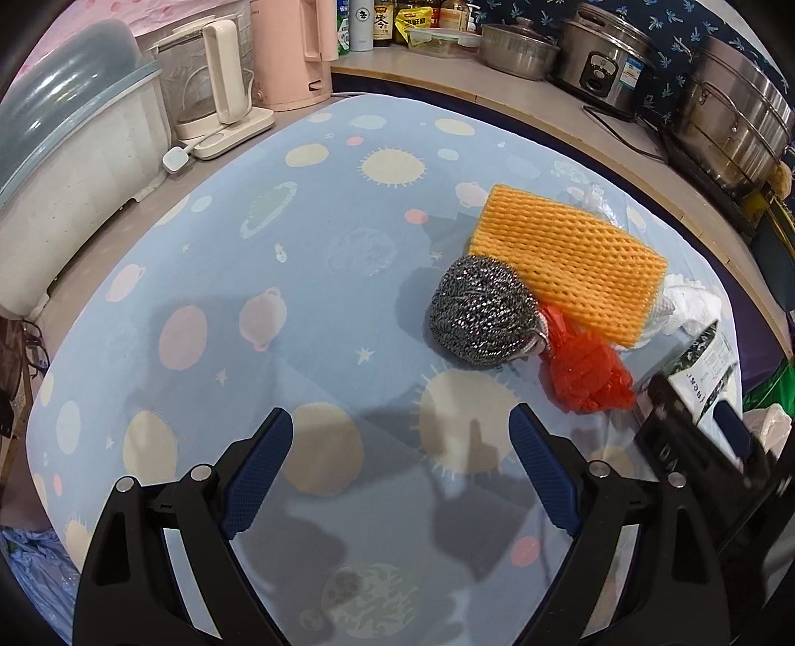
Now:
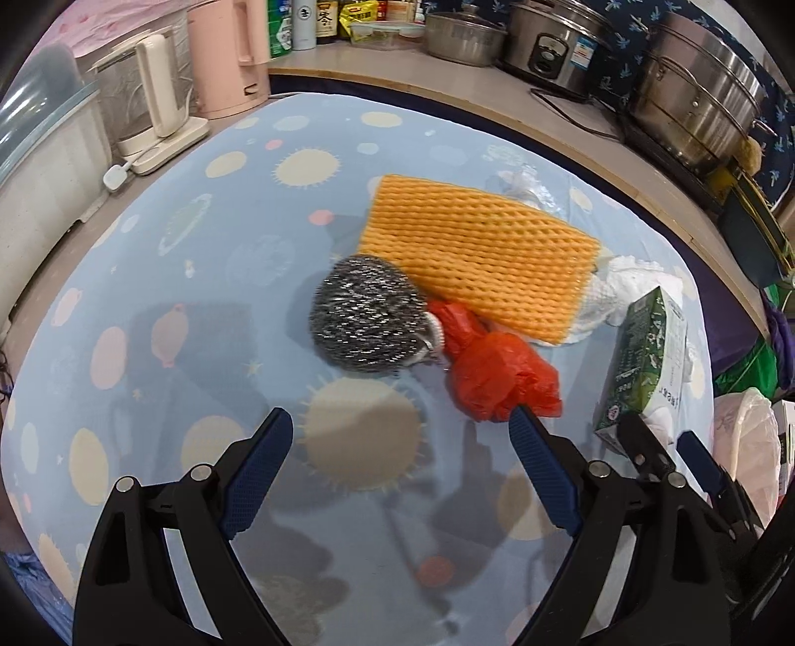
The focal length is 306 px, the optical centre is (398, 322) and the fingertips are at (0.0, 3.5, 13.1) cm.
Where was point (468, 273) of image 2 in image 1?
[564, 280]
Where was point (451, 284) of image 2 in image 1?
[550, 288]
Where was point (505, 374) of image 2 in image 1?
[602, 368]
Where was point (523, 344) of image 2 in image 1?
[606, 345]
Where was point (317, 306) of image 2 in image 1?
[448, 299]
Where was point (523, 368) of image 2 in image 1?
[613, 365]
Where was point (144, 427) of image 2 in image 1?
[229, 411]
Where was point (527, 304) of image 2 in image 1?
[609, 311]
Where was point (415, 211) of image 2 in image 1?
[521, 220]
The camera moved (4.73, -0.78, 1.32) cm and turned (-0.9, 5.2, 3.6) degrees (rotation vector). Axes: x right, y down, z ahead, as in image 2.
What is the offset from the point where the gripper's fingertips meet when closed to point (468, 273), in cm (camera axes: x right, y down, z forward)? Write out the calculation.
Same point in image 1: (564, 280)
Lens distortion: too large to triangulate
Depth by eye ≈ 16.4 cm
Right of the camera = (x - centre x) * depth / focal length = (468 - 398) * 16.4 / 306 = 3.8 cm
Down from the camera = (y - centre y) * depth / focal length = (273 - 322) * 16.4 / 306 = -2.6 cm
From the fingertips = (right, down, depth) - fingertips = (3.8, -2.6, 16.4) - (0.0, 3.5, 13.1) = (3.8, -6.1, 3.3) cm
Between the fingers? no
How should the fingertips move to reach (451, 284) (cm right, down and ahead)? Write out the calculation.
Same point in image 1: (550, 288)
Lens distortion: too large to triangulate
Depth by eye ≈ 16.5 cm
Right of the camera = (x - centre x) * depth / focal length = (451 - 398) * 16.5 / 306 = 2.9 cm
Down from the camera = (y - centre y) * depth / focal length = (284 - 322) * 16.5 / 306 = -2.0 cm
From the fingertips = (right, down, depth) - fingertips = (2.9, -2.0, 16.5) - (0.0, 3.5, 13.1) = (2.9, -5.5, 3.4) cm
Between the fingers? no
